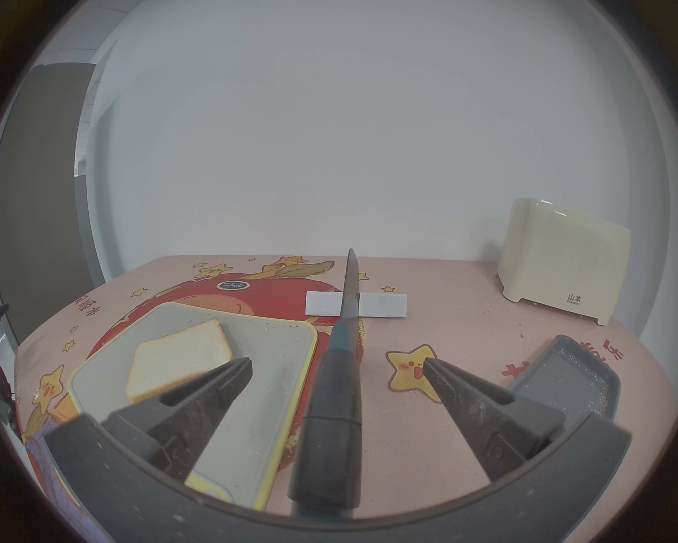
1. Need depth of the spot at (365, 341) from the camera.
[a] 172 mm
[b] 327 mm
a
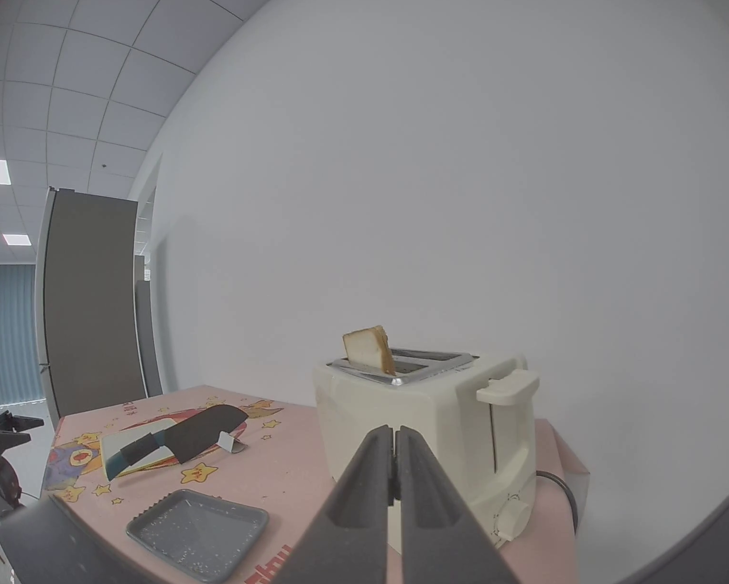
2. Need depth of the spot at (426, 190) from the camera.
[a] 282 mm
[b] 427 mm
b
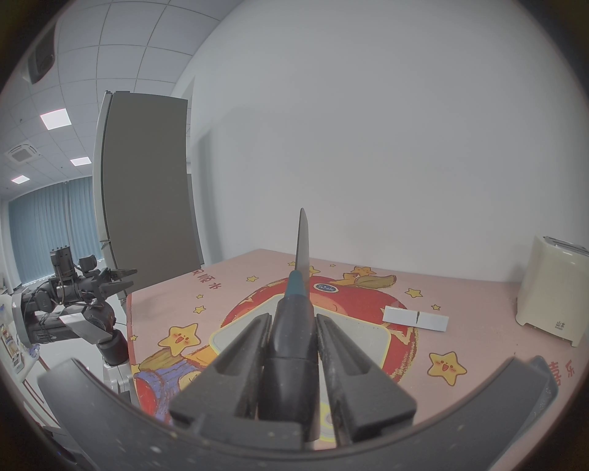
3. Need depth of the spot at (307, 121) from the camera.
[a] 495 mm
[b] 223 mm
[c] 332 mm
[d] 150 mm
a
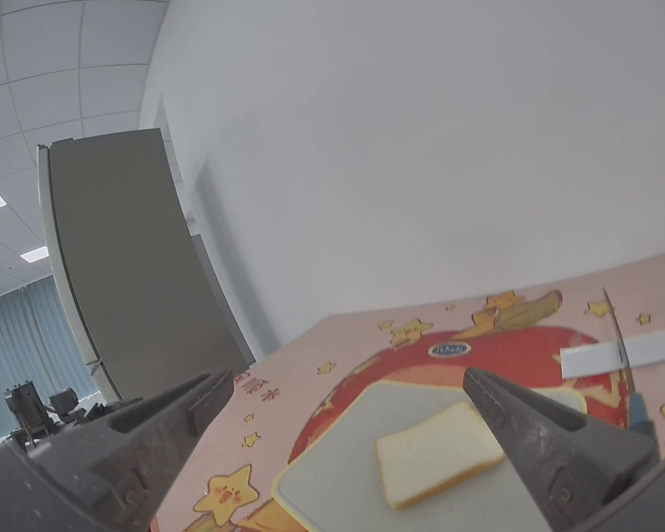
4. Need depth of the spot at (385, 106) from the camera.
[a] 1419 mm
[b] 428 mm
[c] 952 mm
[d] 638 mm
b
